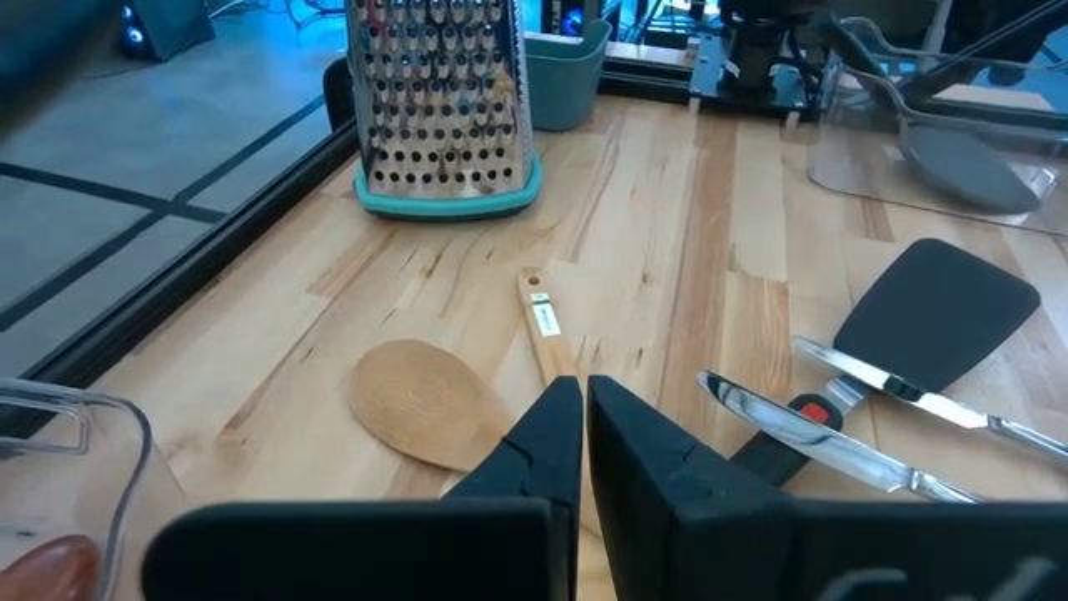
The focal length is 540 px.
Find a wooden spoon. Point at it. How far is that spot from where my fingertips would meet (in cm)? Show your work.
Where the fingertips would meet: pixel (587, 400), depth ≈ 11.0 cm
Wooden spoon: pixel (424, 403), depth ≈ 30.2 cm
Forward = object depth − fingertip depth = 30.2 − 11.0 = 19.2 cm
Right of the fingertips ≈ -7.3 cm
Down from the fingertips ≈ 3.5 cm
Straight-line distance = √(forward² + right² + down²) = √(19.2² + (-7.3)² + 3.5²) = 20.8 cm
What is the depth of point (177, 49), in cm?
310.1
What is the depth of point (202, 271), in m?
0.386
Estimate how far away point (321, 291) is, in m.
0.383
